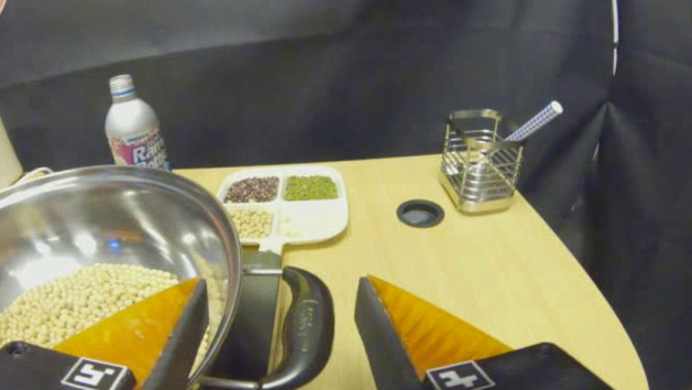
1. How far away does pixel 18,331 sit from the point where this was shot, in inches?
Close to 6.0 in.
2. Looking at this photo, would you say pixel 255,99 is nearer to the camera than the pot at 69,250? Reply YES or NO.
NO
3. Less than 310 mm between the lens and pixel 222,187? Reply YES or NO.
NO
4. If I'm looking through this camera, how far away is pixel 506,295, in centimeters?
Around 28.2 cm.
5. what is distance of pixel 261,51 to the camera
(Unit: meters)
It's roughly 0.538 m from the lens.
